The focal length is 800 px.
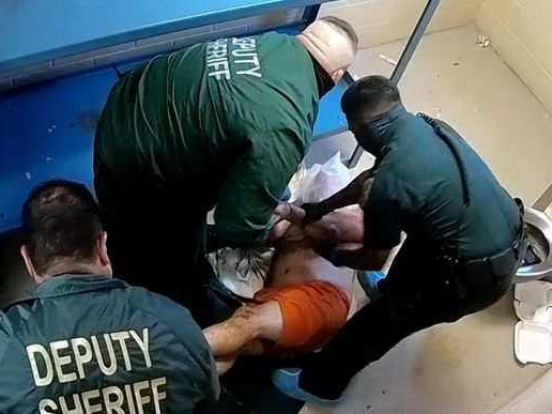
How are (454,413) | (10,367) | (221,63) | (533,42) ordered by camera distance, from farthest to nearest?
1. (533,42)
2. (454,413)
3. (221,63)
4. (10,367)

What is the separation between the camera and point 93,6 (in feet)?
5.81

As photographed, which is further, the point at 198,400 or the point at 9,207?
the point at 9,207

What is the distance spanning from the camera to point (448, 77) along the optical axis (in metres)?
3.14

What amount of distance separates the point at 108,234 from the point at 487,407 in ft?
3.90

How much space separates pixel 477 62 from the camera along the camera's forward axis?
3218mm

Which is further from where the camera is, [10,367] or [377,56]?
[377,56]

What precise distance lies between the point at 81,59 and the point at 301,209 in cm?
80

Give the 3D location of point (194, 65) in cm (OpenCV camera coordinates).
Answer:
(-19, -32, 184)

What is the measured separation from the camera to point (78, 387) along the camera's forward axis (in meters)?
1.34

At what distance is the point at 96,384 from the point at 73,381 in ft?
0.14

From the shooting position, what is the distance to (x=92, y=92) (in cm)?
238

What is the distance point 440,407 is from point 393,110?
95cm

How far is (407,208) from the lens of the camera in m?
1.86

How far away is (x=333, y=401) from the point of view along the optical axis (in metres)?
2.26

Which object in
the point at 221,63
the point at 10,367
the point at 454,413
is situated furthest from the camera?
the point at 454,413

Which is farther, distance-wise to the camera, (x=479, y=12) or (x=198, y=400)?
(x=479, y=12)

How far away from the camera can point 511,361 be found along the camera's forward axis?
2.47 meters

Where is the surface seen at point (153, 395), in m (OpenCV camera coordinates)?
(-0.21, 0.33, 1.40)

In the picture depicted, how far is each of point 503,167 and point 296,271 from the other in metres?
1.13

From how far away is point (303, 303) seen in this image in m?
1.97

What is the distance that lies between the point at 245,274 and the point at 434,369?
2.15 ft

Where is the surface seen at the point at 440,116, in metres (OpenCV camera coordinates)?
(0.61, -0.34, 3.01)
